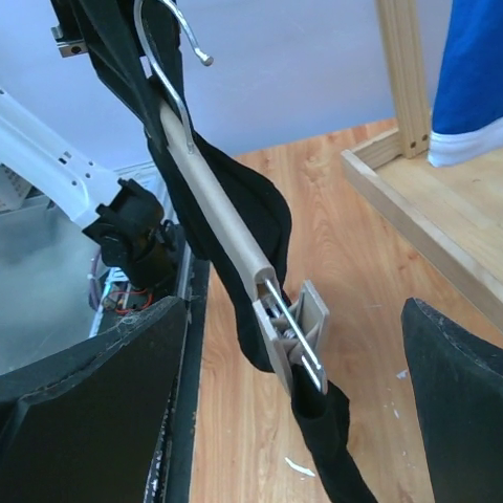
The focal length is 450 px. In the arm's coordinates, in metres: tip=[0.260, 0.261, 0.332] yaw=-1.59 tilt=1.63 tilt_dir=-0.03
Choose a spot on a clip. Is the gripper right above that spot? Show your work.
Clip: at (296, 329)
Where the gripper would land: (311, 354)
Gap right in the image: about -0.004 m
Gap up in the image: about 0.006 m
Image right, in the arm's axes = (cos(yaw), sin(yaw)) = (cos(-1.59), sin(-1.59)) = (-0.019, -1.000)
Image up, in the arm's axes = (-sin(yaw), cos(yaw)) = (1.000, -0.019)
Move = gap right * image right + gap up * image up = -0.004 * (-0.019, -1.000) + 0.006 * (1.000, -0.019) = (0.006, 0.004) m
Goal = tip + move = (0.260, 0.261) + (0.006, 0.004) = (0.266, 0.265) m
Distance to move = sqrt(0.006^2 + 0.004^2) = 0.007 m
Lined up (within 0.02 m)? 0.007 < 0.02, so yes
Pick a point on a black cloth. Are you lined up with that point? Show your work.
Black cloth: at (263, 210)
Where the gripper would land: (311, 354)
Gap right in the image: about -0.038 m
Gap up in the image: about 0.127 m
Image right, in the arm's axes = (cos(yaw), sin(yaw)) = (cos(-1.59), sin(-1.59)) = (-0.019, -1.000)
Image up, in the arm's axes = (-sin(yaw), cos(yaw)) = (1.000, -0.019)
Move = gap right * image right + gap up * image up = -0.038 * (-0.019, -1.000) + 0.127 * (1.000, -0.019) = (0.128, 0.036) m
Goal = tip + move = (0.260, 0.261) + (0.128, 0.036) = (0.388, 0.297) m
Distance to move = sqrt(0.128^2 + 0.036^2) = 0.133 m
Lined up (within 0.02 m)? 0.133 >= 0.02, so no
